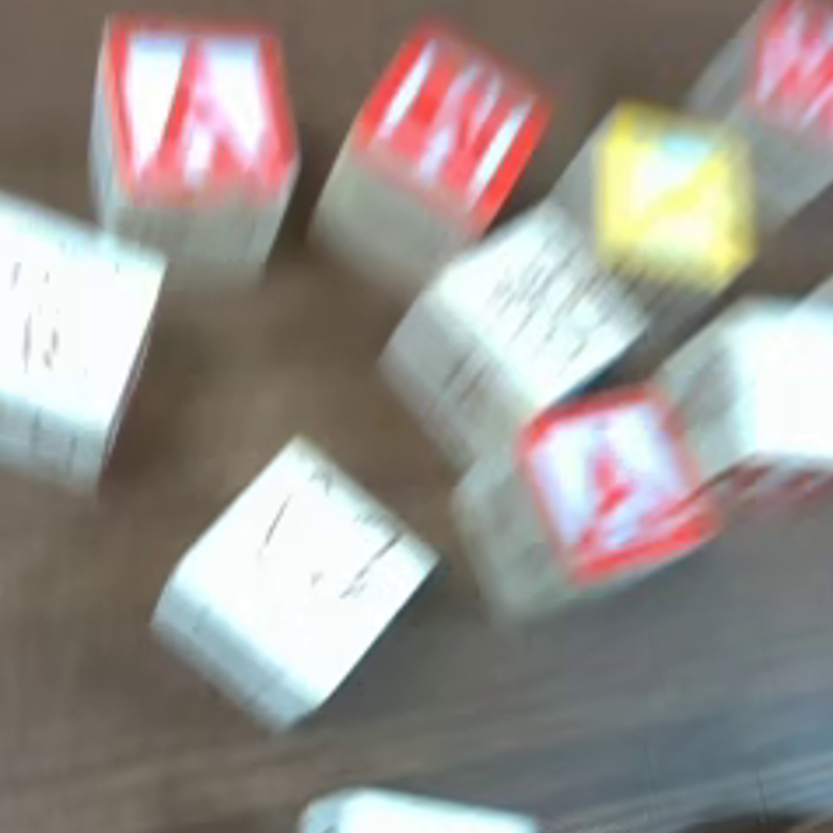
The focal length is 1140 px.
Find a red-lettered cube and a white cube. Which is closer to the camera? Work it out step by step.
Red-lettered cube: at (446, 134), depth ≈ 20.8 cm
White cube: at (43, 299), depth ≈ 17.6 cm
Comparison: 17.6 < 20.8
Closer to the camera: white cube
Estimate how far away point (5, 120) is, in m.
0.214
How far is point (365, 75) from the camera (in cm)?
24.4
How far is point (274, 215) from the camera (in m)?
0.204
